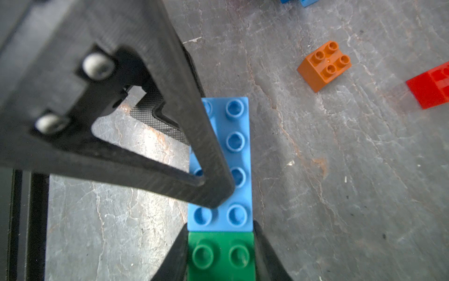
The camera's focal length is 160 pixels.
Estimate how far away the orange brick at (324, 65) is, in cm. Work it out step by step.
Physical size ≈ 3.1 cm
Edge pixels: (314, 51), (334, 78)
Size in pixels = √((334 − 314)² + (78 − 51)²) = 34 px
Depth = focal length × physical size ÷ size in pixels = 160 × 3.1 ÷ 34 = 14.6 cm
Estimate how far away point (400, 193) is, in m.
0.148
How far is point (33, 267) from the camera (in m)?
0.147
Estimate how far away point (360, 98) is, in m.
0.164
